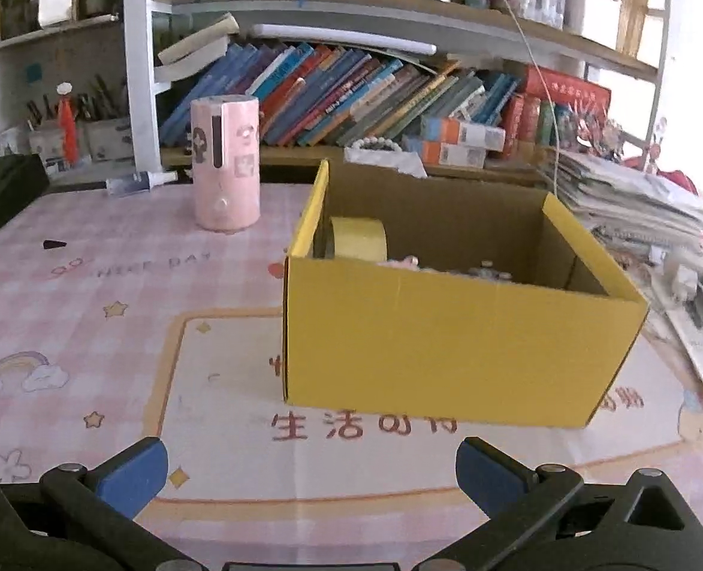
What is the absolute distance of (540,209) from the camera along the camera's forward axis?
0.437 meters

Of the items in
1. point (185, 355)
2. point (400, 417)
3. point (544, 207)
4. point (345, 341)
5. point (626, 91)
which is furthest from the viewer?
point (626, 91)

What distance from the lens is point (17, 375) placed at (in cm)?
29.2

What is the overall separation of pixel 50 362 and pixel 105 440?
11.1 cm

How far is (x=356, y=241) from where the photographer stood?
0.357m

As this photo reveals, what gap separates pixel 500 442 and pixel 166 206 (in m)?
0.535

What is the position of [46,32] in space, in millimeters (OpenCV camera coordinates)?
(-517, -473, 563)

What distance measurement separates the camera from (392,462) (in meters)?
0.274

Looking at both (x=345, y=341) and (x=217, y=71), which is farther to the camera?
(x=217, y=71)

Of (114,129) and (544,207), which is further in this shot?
(114,129)

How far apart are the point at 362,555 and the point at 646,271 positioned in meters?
0.581

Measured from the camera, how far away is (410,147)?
74.6 cm

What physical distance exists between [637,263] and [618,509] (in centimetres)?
65.0

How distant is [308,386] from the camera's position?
0.298 meters

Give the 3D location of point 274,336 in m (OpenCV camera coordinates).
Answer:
(-0.065, 0.043, 0.374)

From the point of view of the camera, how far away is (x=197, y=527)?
0.708 ft

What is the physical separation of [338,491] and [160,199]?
538 mm

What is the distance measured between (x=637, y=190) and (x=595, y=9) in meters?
0.336

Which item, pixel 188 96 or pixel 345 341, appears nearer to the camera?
pixel 345 341

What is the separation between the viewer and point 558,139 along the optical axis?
0.787 meters

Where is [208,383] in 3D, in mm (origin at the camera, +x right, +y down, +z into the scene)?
(-107, 72, 317)

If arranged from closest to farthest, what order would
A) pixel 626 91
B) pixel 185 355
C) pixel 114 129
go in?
pixel 185 355 → pixel 114 129 → pixel 626 91

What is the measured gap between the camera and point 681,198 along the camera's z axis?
0.549m
